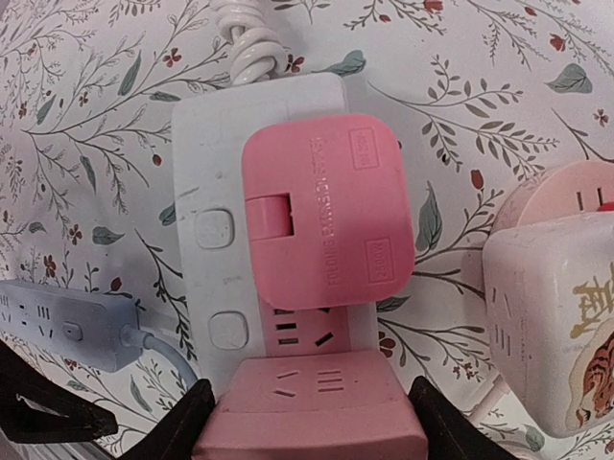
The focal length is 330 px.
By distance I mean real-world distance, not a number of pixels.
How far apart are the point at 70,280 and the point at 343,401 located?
8.57 inches

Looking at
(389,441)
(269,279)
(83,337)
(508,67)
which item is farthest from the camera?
(83,337)

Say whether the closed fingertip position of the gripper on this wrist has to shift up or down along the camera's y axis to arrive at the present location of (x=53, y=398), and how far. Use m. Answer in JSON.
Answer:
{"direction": "down", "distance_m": 0.019}

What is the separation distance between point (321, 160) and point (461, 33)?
0.392 ft

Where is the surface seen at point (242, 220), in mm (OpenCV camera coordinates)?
(-26, -3, 127)

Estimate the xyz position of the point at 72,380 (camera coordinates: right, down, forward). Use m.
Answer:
(-0.193, 0.124, 0.199)

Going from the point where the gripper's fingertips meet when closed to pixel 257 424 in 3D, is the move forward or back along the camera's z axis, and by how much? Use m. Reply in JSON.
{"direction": "back", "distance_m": 0.019}

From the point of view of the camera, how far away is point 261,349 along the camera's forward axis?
0.410ft

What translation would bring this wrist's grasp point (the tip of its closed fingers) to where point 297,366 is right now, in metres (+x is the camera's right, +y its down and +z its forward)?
(-0.005, -0.003, 0.018)

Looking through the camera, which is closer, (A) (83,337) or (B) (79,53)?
(A) (83,337)

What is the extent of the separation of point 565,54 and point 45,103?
38.8cm

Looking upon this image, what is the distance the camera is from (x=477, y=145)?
0.465ft

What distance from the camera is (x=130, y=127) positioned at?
0.604ft

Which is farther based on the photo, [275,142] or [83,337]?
[83,337]

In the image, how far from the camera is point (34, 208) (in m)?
0.208

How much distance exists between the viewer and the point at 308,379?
0.331ft

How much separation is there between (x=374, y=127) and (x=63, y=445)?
0.375m

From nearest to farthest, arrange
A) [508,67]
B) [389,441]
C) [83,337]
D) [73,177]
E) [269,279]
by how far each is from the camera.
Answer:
[389,441] → [269,279] → [508,67] → [83,337] → [73,177]

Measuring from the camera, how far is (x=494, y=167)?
0.459 ft

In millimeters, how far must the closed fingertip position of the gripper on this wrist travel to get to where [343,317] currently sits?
37

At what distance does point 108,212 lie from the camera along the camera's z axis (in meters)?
0.187

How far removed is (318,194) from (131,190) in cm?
13.6

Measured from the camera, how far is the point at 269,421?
75mm

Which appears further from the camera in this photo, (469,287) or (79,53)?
(79,53)

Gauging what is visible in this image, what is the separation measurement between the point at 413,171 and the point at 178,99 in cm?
14.0

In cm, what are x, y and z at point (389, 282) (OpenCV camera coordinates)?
(2.6, 1.8, 10.4)

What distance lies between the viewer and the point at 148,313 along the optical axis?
18.0 cm
